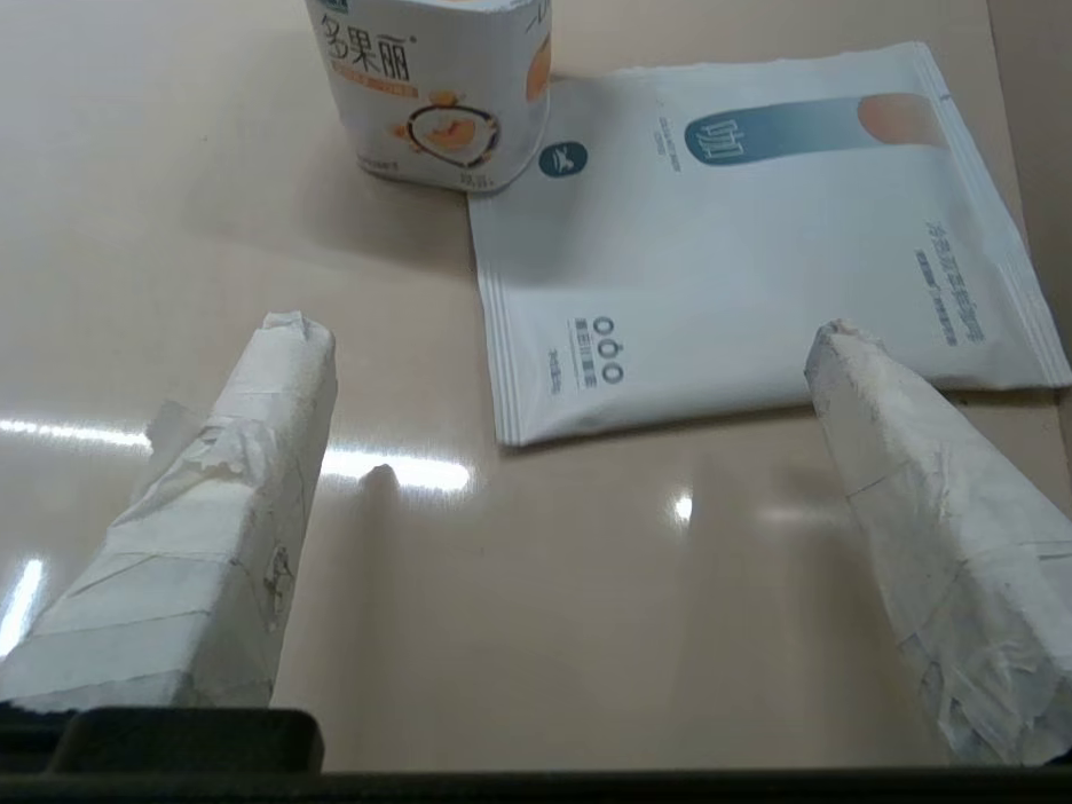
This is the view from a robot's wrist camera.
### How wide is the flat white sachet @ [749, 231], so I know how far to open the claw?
12.3 cm

